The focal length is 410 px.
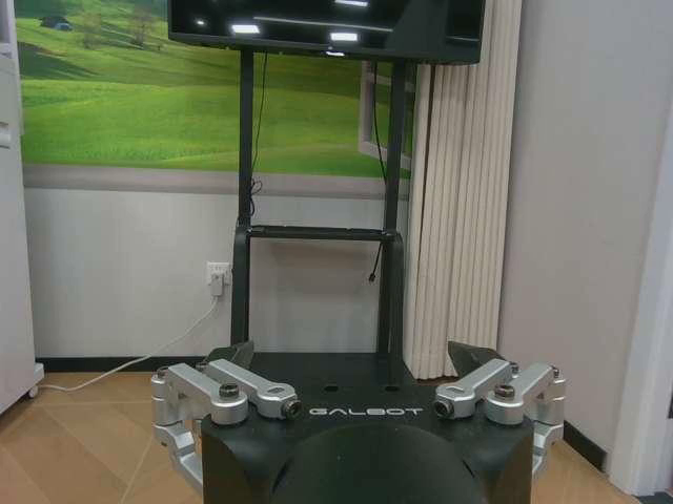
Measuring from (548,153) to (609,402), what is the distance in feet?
2.525

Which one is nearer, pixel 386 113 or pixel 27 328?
pixel 27 328

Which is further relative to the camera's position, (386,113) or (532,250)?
(386,113)

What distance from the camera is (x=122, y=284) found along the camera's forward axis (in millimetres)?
1512

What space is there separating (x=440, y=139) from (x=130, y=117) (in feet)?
3.547

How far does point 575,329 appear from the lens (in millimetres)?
1218

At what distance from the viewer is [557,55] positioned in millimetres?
1293

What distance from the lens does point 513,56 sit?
4.683ft

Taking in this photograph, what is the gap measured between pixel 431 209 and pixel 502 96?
0.470 meters

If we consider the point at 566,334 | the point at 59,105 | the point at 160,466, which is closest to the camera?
the point at 160,466

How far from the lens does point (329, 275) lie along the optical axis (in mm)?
1616

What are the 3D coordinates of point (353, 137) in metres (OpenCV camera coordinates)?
(0.083, -0.442, 1.539)

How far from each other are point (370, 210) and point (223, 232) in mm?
565

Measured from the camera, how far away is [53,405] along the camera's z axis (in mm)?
1302

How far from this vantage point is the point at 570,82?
1238mm

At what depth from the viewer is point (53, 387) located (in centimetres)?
140.8

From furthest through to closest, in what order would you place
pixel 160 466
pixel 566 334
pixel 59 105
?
pixel 59 105 → pixel 566 334 → pixel 160 466

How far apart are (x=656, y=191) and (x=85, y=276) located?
1758 mm

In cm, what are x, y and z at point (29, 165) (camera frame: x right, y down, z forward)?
(-103.7, -30.9, 140.0)

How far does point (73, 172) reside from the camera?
142.4cm

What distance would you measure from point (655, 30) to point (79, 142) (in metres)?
1.709

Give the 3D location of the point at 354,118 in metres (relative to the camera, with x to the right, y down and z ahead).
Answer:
(0.087, -0.510, 1.528)

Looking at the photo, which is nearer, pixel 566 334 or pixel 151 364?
pixel 566 334
